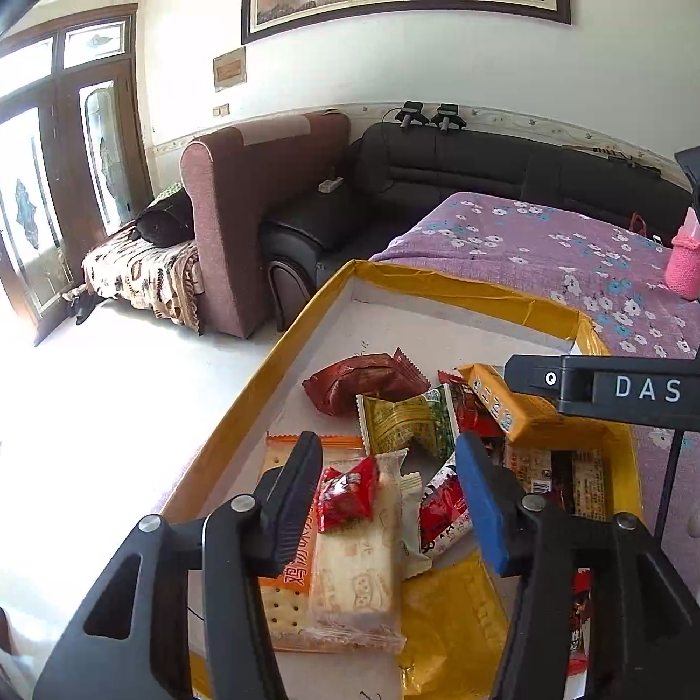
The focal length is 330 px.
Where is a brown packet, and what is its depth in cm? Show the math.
Location: (378, 375)
Edges: (309, 397), (415, 367)
Size in the image = sqrt((415 - 309)**2 + (397 - 367)**2) = 110 px
Real size ~ 7.1 cm
Depth = focal length * real size / size in the image = 330 * 7.1 / 110 = 21.3 cm
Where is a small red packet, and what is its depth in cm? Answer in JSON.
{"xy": [345, 497], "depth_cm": 12.9}
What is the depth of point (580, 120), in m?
1.131
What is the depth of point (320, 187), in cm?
139.5
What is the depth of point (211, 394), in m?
1.216
